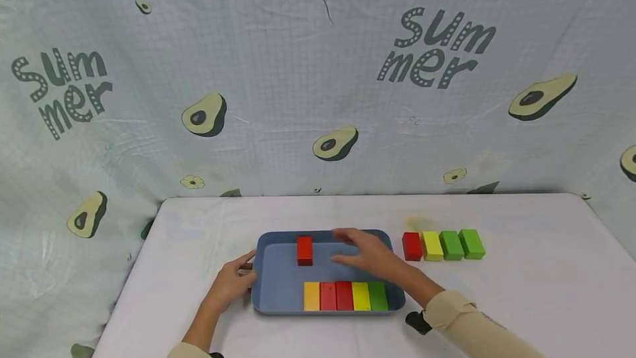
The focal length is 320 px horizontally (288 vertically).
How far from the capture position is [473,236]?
2.211 ft

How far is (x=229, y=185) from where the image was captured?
746 millimetres

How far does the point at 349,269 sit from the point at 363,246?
0.110 metres

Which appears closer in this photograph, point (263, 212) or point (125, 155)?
point (125, 155)

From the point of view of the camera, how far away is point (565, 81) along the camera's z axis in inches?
23.86

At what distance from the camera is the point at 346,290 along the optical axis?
0.588m

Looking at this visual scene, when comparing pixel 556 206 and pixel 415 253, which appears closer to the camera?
pixel 415 253

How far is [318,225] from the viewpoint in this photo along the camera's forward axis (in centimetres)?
72.5

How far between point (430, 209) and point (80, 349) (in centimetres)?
76.1

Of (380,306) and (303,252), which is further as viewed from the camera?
(303,252)

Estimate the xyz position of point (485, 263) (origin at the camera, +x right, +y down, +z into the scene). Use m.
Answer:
(0.323, 0.184, 0.650)

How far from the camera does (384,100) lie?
608 mm

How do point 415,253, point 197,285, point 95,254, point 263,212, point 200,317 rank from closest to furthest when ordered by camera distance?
point 200,317, point 95,254, point 197,285, point 415,253, point 263,212

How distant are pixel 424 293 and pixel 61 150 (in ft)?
1.918

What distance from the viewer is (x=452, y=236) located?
67.4 centimetres

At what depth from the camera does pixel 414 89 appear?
595 millimetres

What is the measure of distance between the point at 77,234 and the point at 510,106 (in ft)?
2.685

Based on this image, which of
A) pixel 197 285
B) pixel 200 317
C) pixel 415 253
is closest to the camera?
pixel 200 317

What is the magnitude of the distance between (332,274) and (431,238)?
0.721 ft

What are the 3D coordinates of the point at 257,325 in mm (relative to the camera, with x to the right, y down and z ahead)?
(-107, 288, 545)

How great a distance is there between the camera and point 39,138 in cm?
40.7

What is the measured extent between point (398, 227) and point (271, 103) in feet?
1.308

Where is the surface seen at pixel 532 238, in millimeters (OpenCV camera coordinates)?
(437, 138, 700)
